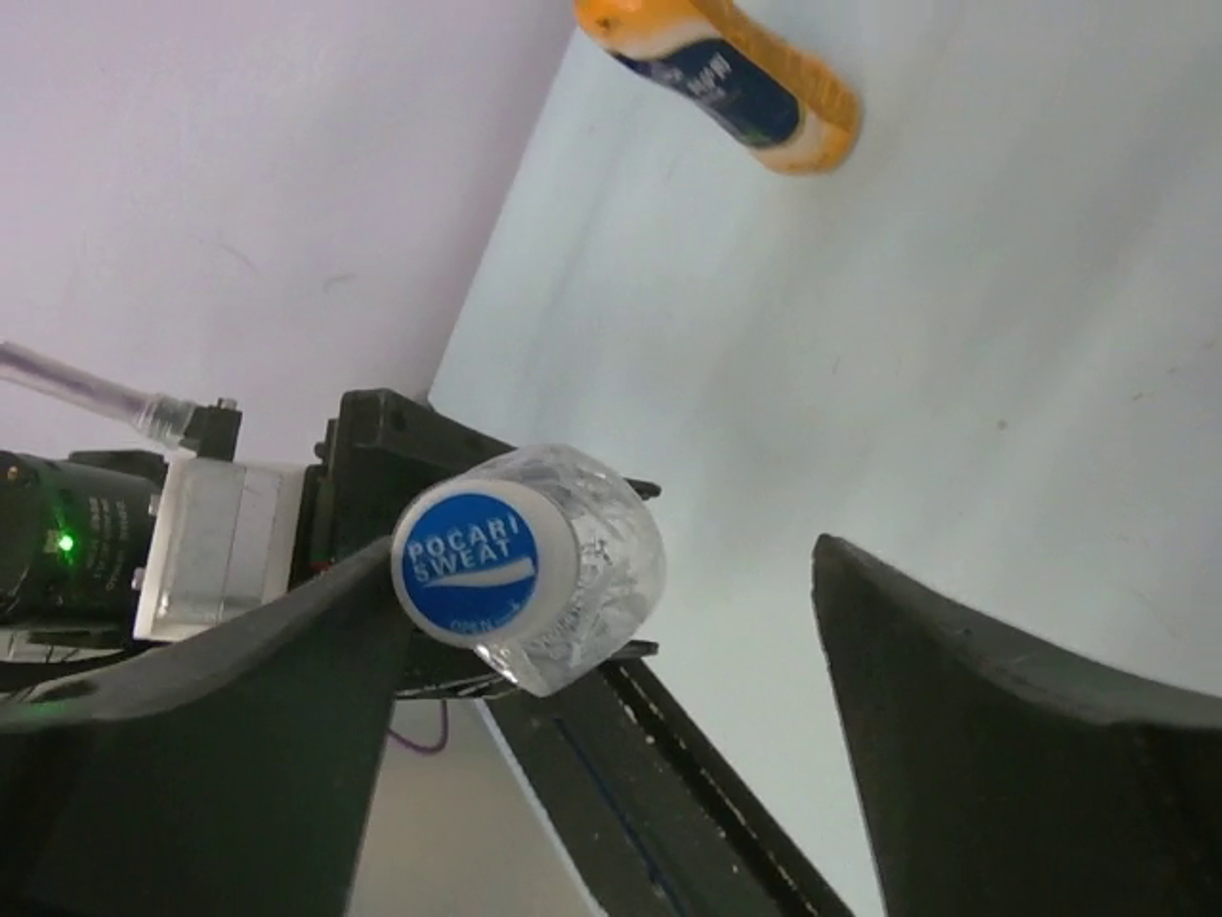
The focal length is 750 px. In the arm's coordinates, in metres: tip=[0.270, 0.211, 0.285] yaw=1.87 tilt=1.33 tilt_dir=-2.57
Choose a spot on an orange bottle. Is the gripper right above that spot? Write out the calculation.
Orange bottle: pixel (736, 77)
Going straight down, the gripper lands at: (613, 547)
Error right in the picture ~ -0.077 m (measured in the arm's xy plane; from this camera angle, the point appears right of the landing spot)
Error up in the picture ~ 0.287 m
Picture right, in the arm's axes = (cos(yaw), sin(yaw)) = (cos(1.87), sin(1.87)) = (-0.295, 0.956)
Picture up, in the arm's axes = (-sin(yaw), cos(yaw)) = (-0.956, -0.295)
Move = error right * picture right + error up * picture up = -0.077 * (-0.295, 0.956) + 0.287 * (-0.956, -0.295) = (-0.252, -0.158) m
New position = tip + move = (0.270, 0.211) + (-0.252, -0.158) = (0.018, 0.053) m
Distance to move = sqrt((-0.252)**2 + (-0.158)**2) = 0.297 m
Lined up (within 0.02 m)? 0.297 >= 0.02, so no
